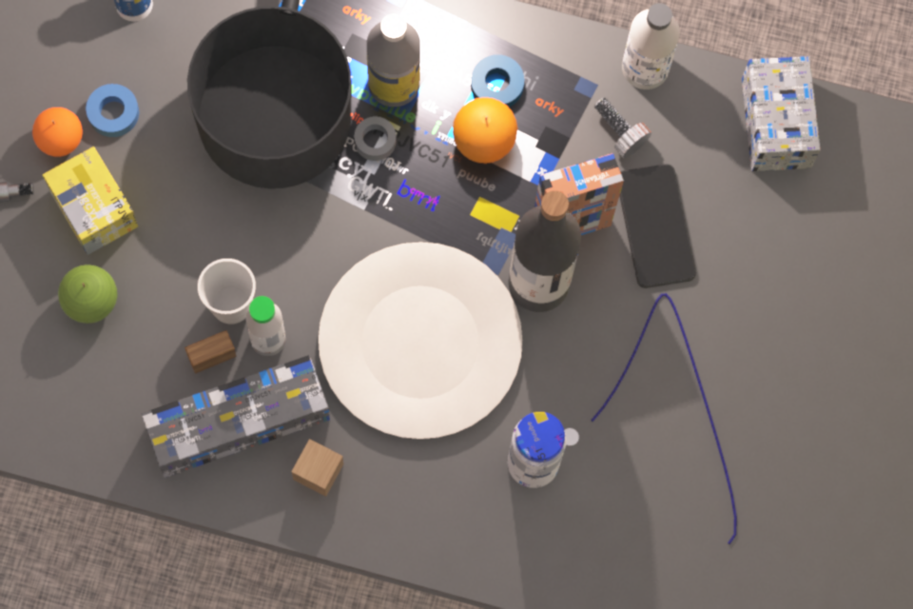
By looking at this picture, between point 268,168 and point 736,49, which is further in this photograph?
point 736,49

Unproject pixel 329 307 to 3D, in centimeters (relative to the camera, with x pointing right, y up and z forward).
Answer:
(-15.5, -0.4, 279.7)

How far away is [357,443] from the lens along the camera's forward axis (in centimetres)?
276.6

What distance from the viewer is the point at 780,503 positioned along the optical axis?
9.048 feet

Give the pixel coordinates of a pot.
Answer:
(271, 95)

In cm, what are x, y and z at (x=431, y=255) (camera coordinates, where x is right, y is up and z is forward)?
(-3.1, 6.0, 282.2)

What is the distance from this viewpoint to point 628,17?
3.829 metres

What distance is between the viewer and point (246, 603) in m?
3.534

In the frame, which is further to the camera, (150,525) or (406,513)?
(150,525)

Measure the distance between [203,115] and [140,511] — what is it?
50.8 centimetres

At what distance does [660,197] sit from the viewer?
2857mm

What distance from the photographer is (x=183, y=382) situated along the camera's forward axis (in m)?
2.783

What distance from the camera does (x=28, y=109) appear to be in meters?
2.878

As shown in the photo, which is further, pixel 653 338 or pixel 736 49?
pixel 736 49

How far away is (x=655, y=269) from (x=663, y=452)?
0.754 ft

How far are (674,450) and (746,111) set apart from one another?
449mm

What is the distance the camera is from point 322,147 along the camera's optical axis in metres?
2.780

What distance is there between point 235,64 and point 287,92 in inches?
3.04
